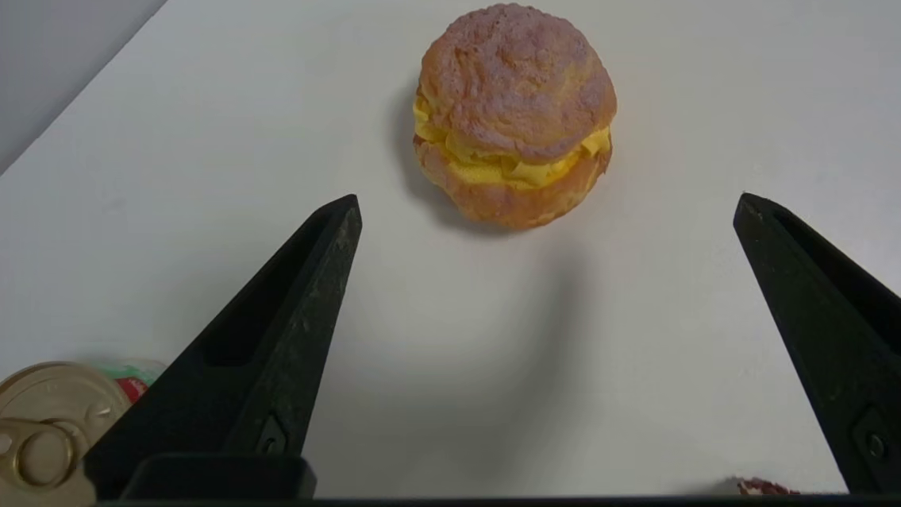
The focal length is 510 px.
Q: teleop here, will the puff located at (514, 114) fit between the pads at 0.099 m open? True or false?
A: true
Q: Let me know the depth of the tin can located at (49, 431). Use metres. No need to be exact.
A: From the viewpoint of this photo, the tin can located at (49, 431) is 0.18 m away.
